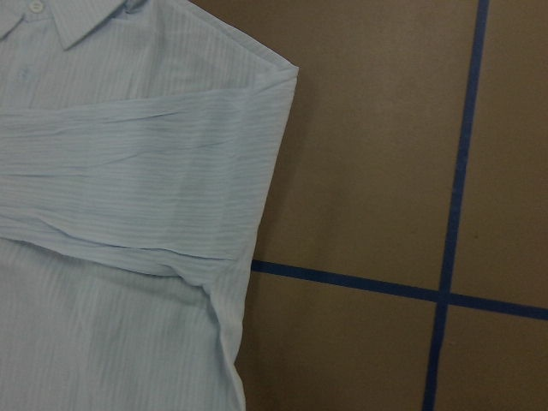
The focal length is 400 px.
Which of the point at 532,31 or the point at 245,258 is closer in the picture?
the point at 245,258

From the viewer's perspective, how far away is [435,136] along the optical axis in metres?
0.358

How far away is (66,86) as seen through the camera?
37.4cm

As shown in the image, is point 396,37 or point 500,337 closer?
point 500,337

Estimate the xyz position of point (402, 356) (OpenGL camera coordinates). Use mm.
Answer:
(108, -130, -336)

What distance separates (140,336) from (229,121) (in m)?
0.206

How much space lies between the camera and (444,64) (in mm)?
366

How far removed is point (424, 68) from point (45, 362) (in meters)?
0.427

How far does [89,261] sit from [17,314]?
7.8 centimetres

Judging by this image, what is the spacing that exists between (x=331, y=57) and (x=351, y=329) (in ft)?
0.810

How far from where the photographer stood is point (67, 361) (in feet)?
1.116

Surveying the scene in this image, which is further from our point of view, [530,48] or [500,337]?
[530,48]

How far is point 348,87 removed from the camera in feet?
1.204

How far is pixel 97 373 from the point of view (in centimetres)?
33.9

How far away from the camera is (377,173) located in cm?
35.6

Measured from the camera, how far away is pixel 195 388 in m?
0.336

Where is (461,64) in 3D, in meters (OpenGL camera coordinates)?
(0.172, 0.129, -0.366)

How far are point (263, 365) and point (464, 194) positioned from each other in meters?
0.231

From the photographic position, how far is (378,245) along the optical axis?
34.8 centimetres

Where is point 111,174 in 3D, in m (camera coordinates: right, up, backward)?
(-0.149, 0.027, -0.361)

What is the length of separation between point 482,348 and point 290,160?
9.07 inches
